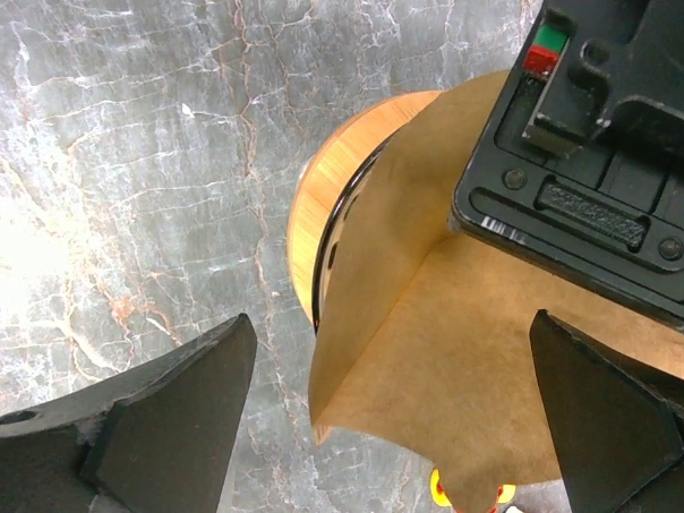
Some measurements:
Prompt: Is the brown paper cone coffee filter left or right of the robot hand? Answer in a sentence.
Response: The lateral correction needed for the brown paper cone coffee filter is to the right.

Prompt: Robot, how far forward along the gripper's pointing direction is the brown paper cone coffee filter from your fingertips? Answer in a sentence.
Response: The approach depth from the fingertips to the brown paper cone coffee filter is about 0.9 centimetres.

